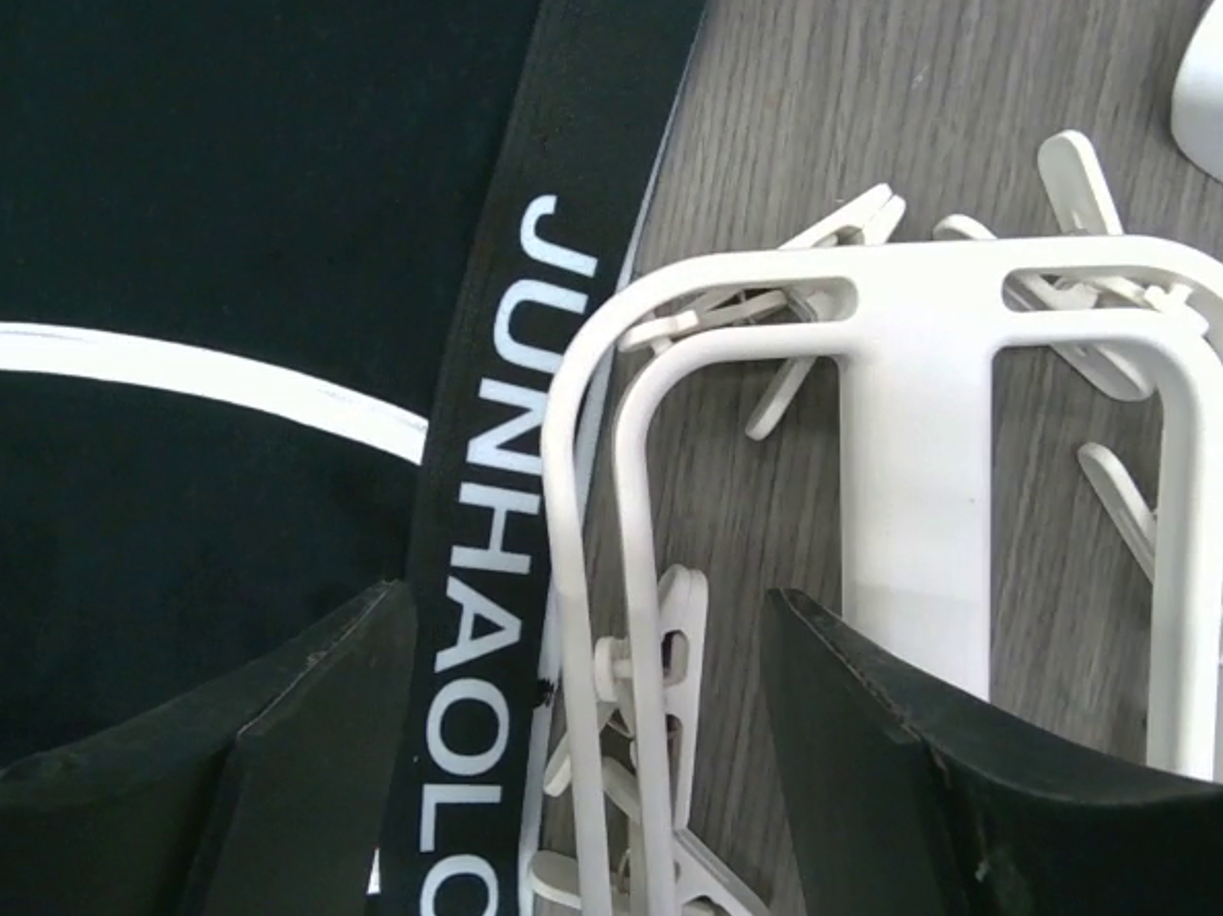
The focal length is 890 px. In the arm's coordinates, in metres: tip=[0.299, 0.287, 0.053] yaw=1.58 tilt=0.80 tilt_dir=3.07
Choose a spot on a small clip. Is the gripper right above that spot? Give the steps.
Small clip: pixel (1102, 468)
Spot straight below the gripper: (577, 597)
Offset right in the image ~ 0.106 m
Offset up in the image ~ 0.022 m
Image right, in the arm's axes = (cos(yaw), sin(yaw)) = (cos(1.58), sin(1.58)) = (-0.009, 1.000)
Image up, in the arm's axes = (-sin(yaw), cos(yaw)) = (-1.000, -0.009)
Move = offset right * image right + offset up * image up = 0.106 * (-0.009, 1.000) + 0.022 * (-1.000, -0.009) = (-0.023, 0.106) m
Target = tip + move = (0.299, 0.287) + (-0.023, 0.106) = (0.276, 0.393) m
Length of the move = sqrt((-0.023)**2 + 0.106**2) = 0.108 m
Lined up (within 0.02 m)? 0.108 >= 0.02, so no
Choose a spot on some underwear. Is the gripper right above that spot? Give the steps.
Underwear: pixel (213, 219)
Spot straight below the gripper: (577, 597)
Offset right in the image ~ -0.069 m
Offset up in the image ~ 0.072 m
Image right, in the arm's axes = (cos(yaw), sin(yaw)) = (cos(1.58), sin(1.58)) = (-0.009, 1.000)
Image up, in the arm's axes = (-sin(yaw), cos(yaw)) = (-1.000, -0.009)
Move = offset right * image right + offset up * image up = -0.069 * (-0.009, 1.000) + 0.072 * (-1.000, -0.009) = (-0.071, -0.070) m
Target = tip + move = (0.299, 0.287) + (-0.071, -0.070) = (0.228, 0.217) m
Length of the move = sqrt((-0.071)**2 + (-0.070)**2) = 0.100 m
Lined up (within 0.02 m)? 0.100 >= 0.02, so no
